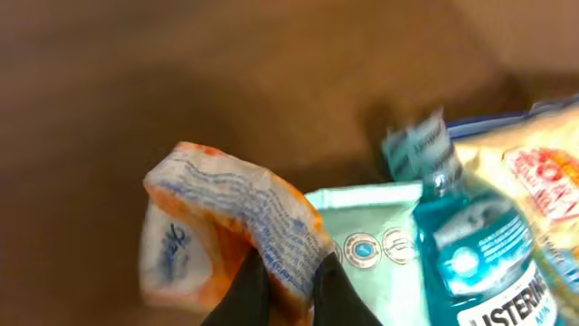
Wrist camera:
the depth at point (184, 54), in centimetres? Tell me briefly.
Point (184, 54) lies at roughly 15.0 cm from the camera.

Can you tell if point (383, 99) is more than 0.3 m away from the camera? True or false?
false

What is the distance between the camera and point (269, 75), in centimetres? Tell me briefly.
Point (269, 75) lies at roughly 16.3 cm from the camera.

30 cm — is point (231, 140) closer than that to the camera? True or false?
true

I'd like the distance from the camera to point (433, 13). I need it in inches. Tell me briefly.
From where the picture was taken, point (433, 13) is about 8.9 in away.

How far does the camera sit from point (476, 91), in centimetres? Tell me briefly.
Point (476, 91) sits 21.6 cm from the camera.

